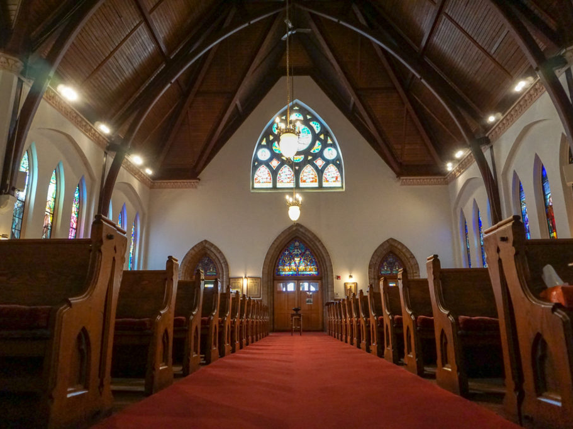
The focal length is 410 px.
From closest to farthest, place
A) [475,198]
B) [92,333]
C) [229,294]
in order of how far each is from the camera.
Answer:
[92,333] → [229,294] → [475,198]

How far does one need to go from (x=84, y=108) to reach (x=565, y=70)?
9.57m

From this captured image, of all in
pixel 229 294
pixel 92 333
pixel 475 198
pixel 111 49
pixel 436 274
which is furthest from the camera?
pixel 475 198

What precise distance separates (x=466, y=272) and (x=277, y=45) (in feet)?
36.8

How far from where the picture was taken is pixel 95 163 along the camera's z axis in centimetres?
1005

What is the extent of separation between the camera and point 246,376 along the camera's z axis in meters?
3.60

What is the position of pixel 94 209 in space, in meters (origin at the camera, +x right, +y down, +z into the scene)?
(-4.74, -0.12, 10.09)

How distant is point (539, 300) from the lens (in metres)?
2.14

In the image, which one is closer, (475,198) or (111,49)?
(111,49)

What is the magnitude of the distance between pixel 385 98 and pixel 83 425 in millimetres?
12223

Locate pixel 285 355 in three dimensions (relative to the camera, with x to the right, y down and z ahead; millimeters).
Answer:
(-19, 1893, 5536)

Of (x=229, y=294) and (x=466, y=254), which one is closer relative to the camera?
(x=229, y=294)

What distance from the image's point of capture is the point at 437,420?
219cm

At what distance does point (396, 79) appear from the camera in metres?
11.7

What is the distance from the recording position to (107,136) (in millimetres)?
10215

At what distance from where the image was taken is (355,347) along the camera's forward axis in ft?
22.2

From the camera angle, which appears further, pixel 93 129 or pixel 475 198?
pixel 475 198

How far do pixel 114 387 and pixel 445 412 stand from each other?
230 cm

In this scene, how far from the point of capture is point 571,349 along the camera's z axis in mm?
1894

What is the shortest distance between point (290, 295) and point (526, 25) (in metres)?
9.62

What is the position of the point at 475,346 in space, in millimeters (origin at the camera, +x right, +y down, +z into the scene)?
(1549, 1085, 3436)

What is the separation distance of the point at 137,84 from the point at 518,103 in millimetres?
8720

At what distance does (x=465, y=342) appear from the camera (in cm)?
324
